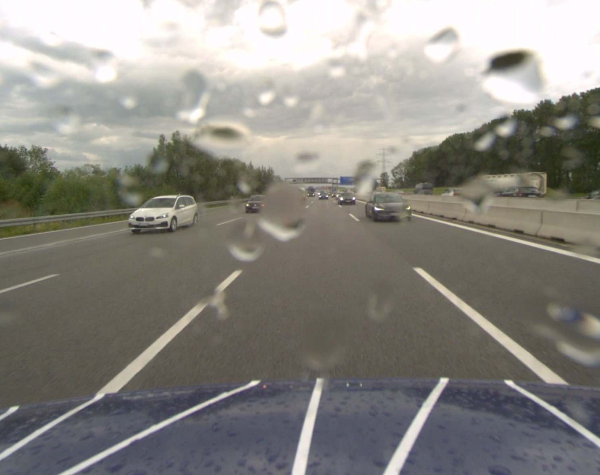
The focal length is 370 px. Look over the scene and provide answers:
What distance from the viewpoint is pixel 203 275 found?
26.1 feet

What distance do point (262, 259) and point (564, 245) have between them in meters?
8.14

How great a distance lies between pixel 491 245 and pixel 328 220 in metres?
11.4

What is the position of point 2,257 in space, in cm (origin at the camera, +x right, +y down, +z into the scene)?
(-866, 53, 1147)

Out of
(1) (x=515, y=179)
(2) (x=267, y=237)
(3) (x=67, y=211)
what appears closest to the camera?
(2) (x=267, y=237)

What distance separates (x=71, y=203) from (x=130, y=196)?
20.7ft

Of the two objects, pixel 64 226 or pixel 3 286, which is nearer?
pixel 3 286

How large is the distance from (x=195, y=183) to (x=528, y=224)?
4123 cm

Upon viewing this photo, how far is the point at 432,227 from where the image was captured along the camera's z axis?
15.4 metres

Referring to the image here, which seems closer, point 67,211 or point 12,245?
point 12,245

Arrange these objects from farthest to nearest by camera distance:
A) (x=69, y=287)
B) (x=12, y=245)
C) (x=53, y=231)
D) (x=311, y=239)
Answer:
1. (x=53, y=231)
2. (x=12, y=245)
3. (x=311, y=239)
4. (x=69, y=287)

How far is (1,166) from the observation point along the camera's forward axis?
55697 mm

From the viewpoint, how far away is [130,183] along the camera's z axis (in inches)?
1367

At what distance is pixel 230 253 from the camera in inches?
411

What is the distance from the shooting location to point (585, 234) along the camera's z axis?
8890 mm

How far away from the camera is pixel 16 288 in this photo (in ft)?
24.6

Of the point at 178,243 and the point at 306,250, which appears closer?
the point at 306,250

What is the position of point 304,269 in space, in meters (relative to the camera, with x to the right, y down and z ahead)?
(0.14, 0.67, 8.05)

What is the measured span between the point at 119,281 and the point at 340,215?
1830cm

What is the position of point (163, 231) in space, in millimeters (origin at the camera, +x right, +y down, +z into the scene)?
(-5658, -302, 15887)

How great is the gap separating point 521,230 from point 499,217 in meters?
1.67

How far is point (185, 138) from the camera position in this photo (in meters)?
49.1

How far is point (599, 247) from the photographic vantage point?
27.3 feet
